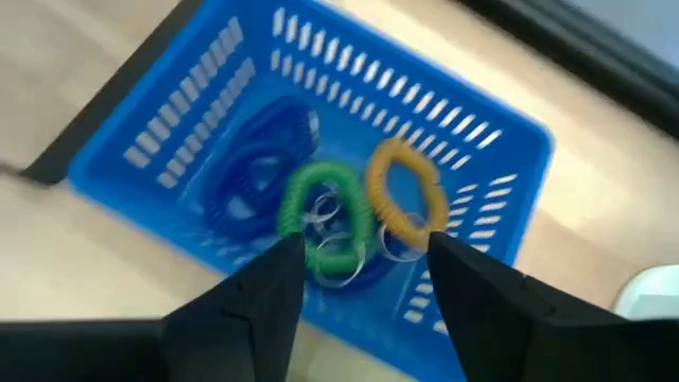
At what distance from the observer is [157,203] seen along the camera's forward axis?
149 mm

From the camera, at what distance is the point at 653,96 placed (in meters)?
0.216

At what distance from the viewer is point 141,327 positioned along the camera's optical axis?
3.5 cm

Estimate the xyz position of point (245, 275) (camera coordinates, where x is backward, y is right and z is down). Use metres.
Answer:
(-0.074, -0.020, 0.019)

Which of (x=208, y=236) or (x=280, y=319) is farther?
(x=208, y=236)

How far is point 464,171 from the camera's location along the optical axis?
18.4 cm

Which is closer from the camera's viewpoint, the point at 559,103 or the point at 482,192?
the point at 482,192

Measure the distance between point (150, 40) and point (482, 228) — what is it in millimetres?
198

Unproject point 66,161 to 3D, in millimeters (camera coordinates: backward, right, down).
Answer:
(-164, -131, -13)

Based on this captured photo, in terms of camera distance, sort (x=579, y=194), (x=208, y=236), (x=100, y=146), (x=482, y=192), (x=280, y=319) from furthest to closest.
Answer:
(x=579, y=194) → (x=482, y=192) → (x=208, y=236) → (x=100, y=146) → (x=280, y=319)

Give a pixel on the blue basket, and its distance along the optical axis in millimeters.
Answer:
(159,138), 140 millimeters

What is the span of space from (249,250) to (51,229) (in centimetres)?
9.4

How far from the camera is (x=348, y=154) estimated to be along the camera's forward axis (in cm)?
18.5

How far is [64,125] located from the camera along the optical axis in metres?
0.172

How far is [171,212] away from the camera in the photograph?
0.504 ft

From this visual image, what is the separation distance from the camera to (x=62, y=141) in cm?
16.7

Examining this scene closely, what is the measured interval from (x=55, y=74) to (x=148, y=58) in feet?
0.150

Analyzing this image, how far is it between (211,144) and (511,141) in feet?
0.469
